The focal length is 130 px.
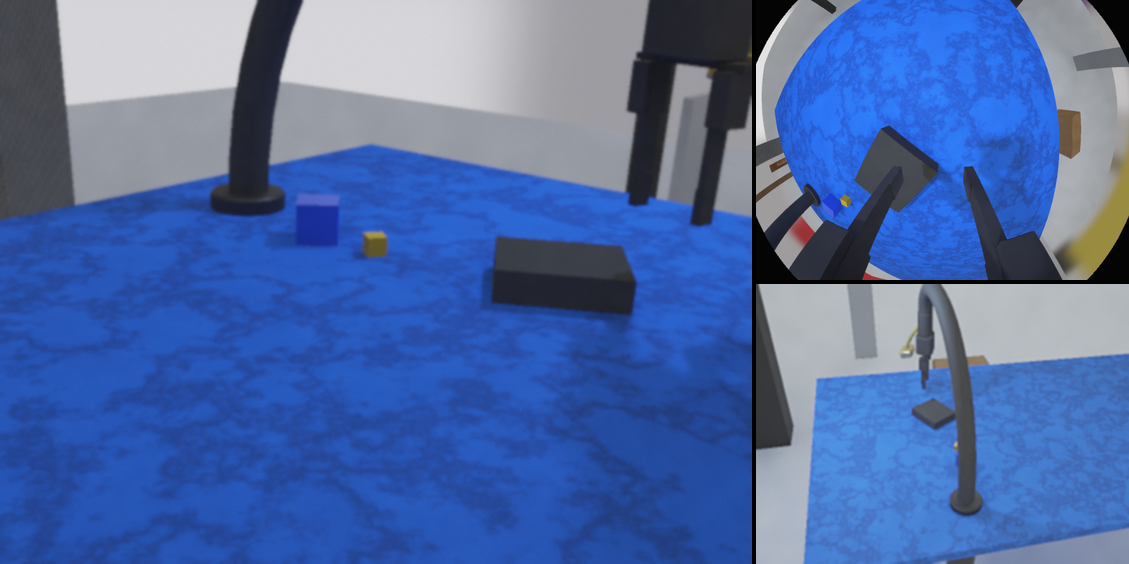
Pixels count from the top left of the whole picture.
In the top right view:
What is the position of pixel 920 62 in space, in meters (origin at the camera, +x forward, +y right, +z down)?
(0.166, -0.034, -0.119)

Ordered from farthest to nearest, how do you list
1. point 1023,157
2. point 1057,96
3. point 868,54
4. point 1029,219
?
point 1057,96 → point 1029,219 → point 1023,157 → point 868,54

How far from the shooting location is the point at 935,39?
15.6cm

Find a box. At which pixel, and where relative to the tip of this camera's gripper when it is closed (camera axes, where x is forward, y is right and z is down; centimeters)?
(896, 155), offset (5.4, -5.7, -1.2)

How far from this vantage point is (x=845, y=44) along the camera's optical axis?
146mm

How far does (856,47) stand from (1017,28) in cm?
31.2

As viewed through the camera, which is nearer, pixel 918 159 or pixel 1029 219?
pixel 918 159

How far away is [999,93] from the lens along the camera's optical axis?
17.8cm

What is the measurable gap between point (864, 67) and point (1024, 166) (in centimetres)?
35.5

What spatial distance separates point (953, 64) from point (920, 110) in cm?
8.9

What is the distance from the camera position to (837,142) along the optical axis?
0.198m

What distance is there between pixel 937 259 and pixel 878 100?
52.5cm

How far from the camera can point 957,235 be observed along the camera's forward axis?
26.4cm

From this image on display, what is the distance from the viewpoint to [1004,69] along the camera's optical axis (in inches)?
6.59

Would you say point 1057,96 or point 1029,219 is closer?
point 1029,219

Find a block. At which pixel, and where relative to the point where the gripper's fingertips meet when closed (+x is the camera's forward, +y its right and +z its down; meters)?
(845, 201), offset (0.102, -0.228, 0.117)

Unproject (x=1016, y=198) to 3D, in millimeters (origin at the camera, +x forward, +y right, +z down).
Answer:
(233, 171, 135)

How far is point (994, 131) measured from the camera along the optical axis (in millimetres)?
194

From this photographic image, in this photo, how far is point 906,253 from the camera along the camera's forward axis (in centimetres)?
30.1
